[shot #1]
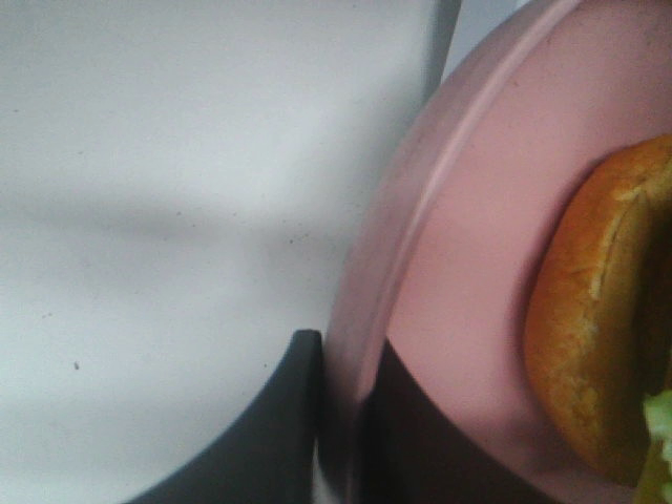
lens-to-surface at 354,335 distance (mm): 87
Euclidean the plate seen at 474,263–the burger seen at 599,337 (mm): 34
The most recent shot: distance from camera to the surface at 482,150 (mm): 120
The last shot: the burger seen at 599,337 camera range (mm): 127
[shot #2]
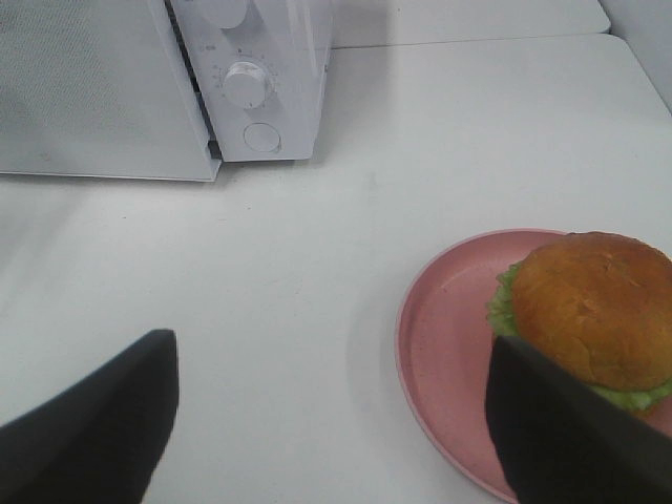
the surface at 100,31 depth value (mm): 425
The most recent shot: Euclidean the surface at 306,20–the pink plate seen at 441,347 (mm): 310
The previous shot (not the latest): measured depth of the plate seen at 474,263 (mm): 129
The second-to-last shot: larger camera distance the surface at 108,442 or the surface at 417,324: surface at 108,442
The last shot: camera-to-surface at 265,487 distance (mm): 338
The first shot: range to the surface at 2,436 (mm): 156
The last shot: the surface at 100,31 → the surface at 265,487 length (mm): 364
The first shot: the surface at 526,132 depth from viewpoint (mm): 124
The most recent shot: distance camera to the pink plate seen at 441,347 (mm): 383
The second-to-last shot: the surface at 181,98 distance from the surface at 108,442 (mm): 112
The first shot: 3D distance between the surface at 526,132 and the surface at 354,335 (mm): 69
